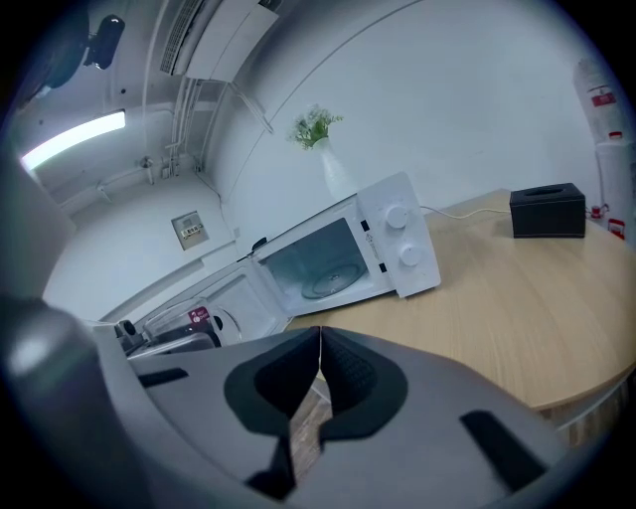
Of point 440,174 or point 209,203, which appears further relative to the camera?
point 209,203

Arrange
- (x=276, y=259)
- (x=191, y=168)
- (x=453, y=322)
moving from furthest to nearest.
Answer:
(x=191, y=168) → (x=276, y=259) → (x=453, y=322)

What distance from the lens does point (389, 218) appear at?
0.800ft

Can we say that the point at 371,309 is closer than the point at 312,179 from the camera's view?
Yes

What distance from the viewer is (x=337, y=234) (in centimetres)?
59.3

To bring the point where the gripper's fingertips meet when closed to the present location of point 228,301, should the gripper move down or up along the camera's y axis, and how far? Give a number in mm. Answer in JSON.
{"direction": "down", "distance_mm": 68}

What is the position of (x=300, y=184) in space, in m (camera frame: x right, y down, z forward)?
(-0.185, -0.654, 1.331)

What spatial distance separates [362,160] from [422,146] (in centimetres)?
41.1

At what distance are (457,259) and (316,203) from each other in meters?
1.185

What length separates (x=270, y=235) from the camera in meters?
1.912

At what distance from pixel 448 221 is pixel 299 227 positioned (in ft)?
2.145

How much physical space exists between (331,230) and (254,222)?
5.775 feet

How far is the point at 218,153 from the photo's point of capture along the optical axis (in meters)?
1.925

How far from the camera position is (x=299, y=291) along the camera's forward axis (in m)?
0.534

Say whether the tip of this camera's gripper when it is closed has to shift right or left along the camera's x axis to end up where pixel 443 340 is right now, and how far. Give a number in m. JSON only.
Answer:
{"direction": "right", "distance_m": 0.203}

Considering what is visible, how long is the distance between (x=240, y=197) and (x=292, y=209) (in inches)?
42.28

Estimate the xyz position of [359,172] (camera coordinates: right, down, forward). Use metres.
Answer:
(0.283, -0.590, 0.992)

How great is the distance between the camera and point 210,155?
2.067m

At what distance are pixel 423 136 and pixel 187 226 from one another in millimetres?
3182

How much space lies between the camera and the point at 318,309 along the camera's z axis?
0.424 meters

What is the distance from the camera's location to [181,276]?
1.855 m

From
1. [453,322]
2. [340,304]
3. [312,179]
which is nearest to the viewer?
[453,322]

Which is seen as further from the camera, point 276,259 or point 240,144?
point 240,144

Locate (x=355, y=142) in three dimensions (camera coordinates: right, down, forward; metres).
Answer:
(0.247, -0.787, 0.905)

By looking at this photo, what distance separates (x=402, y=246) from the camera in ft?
0.875

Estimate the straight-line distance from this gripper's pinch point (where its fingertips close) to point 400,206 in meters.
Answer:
0.240

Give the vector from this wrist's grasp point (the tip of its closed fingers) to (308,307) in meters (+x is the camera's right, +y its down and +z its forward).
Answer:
(-0.028, 0.110, 0.331)
